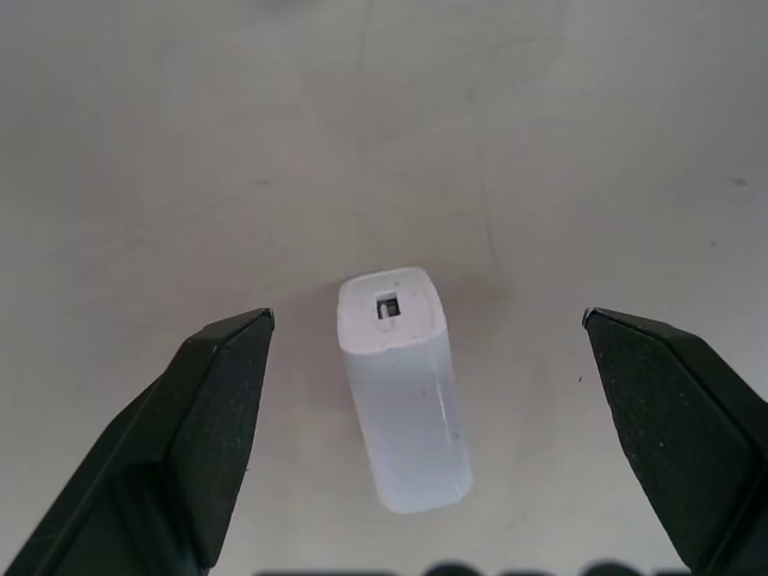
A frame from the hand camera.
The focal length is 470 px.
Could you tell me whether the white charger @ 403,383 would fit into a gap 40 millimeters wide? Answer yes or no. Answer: yes
